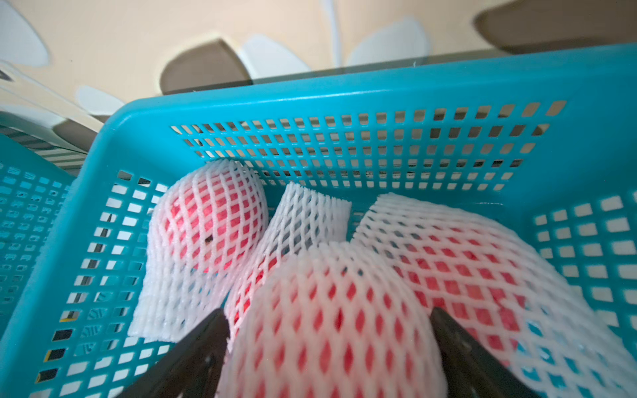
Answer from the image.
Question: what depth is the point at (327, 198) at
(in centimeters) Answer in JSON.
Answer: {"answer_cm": 15.8}

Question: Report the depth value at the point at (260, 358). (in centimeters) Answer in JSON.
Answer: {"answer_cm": 7.2}

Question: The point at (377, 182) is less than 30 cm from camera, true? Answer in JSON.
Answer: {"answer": true}

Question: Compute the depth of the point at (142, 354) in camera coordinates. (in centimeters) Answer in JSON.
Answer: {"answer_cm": 19.3}

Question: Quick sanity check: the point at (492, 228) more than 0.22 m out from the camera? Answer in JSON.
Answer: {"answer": false}

